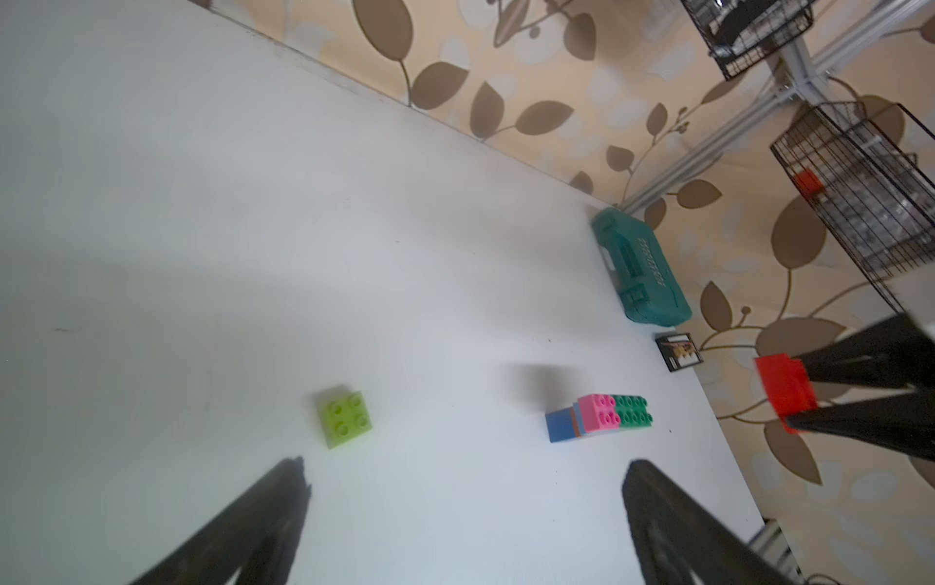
Taken left-right from the claw, the pink toy block @ (599, 415) is located 131 mm right.
The forward offset of the pink toy block @ (599, 415) from the gripper's fingertips along the gripper's axis is 172 mm.
